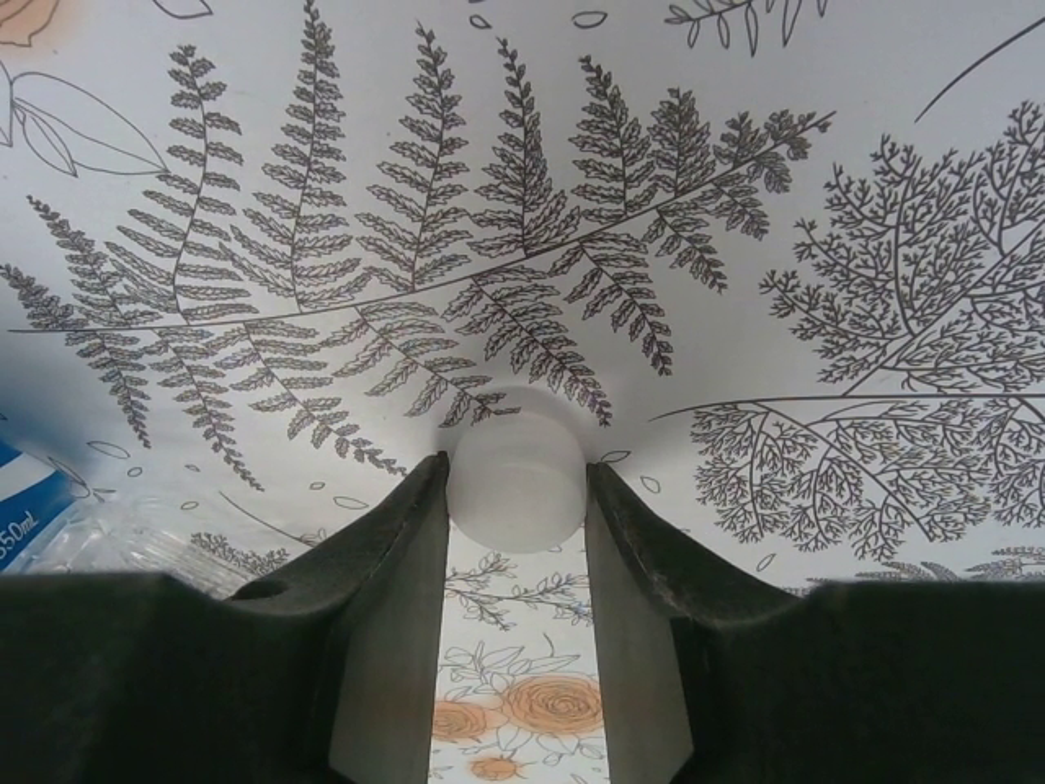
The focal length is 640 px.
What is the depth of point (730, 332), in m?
0.126
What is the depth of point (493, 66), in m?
0.100
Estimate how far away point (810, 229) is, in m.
0.113
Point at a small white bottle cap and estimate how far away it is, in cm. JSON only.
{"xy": [518, 477], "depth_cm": 13.9}
